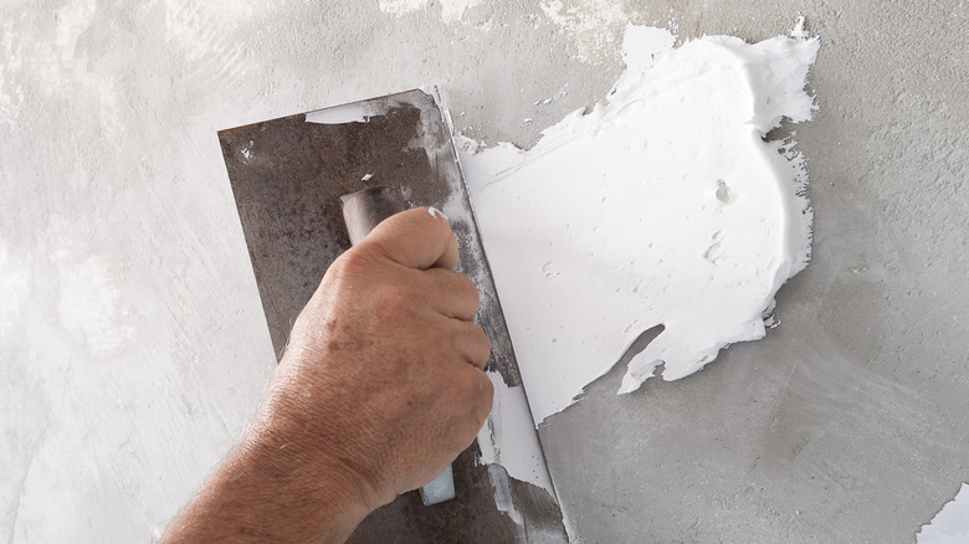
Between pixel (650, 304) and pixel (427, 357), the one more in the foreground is pixel (427, 357).
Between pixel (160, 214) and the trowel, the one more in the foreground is the trowel.
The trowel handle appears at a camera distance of 0.338 m.
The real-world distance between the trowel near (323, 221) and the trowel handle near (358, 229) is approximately 0.024 m.
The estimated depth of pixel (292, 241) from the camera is 0.350 m.
